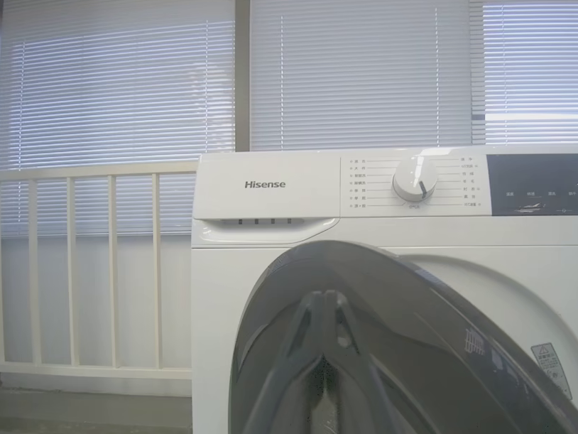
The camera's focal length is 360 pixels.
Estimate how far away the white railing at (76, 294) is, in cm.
119.7
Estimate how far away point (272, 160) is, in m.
0.45
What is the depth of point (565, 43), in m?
1.15
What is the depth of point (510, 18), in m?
1.16
